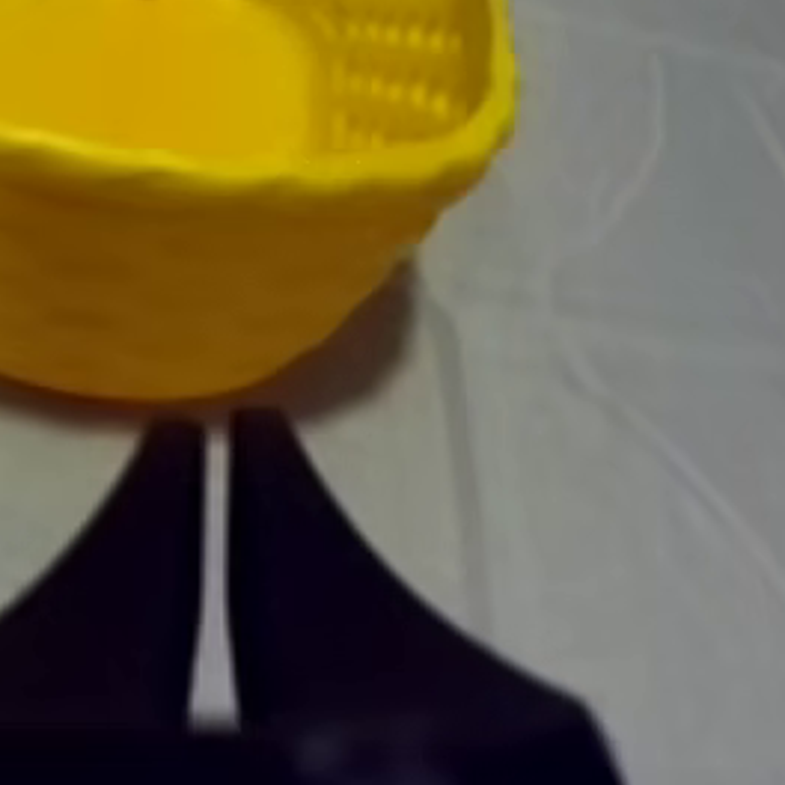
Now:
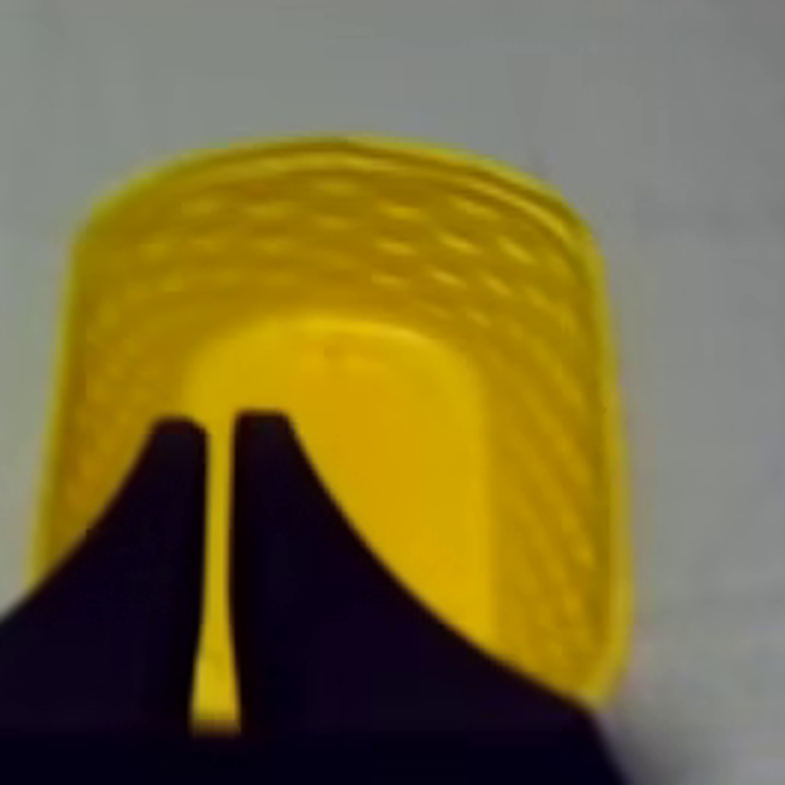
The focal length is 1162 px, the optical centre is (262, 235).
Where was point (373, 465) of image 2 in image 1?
[175, 98]
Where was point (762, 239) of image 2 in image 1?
[615, 31]
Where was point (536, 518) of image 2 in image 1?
[369, 146]
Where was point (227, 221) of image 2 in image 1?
out of view
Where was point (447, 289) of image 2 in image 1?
out of view
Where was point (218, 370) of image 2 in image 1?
out of view
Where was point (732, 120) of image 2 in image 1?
out of view
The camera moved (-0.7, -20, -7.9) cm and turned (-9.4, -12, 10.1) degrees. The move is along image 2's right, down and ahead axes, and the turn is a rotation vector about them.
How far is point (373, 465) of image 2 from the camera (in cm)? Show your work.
In image 1: (175, 98)
Lens distortion: small
Without the rotation = (175, 98) rotated by (9.4, 12, -10.1) degrees = (379, -105)
Parallax in y = -105 - 465 = -570 px
Pixels from centre = -105 - 235 = -340 px
Depth = (focal length * move down - pixels from centre * move ahead) / parallax = (1162 * (-20) - (-340) * (-7.9)) / (-570) = (-23240 - 2686) / (-570) = -25926 / (-570) = 45.5 cm
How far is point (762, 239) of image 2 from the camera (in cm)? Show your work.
In image 1: (615, 31)
Lens distortion: too large to triangulate
Depth ~ 50.2 cm
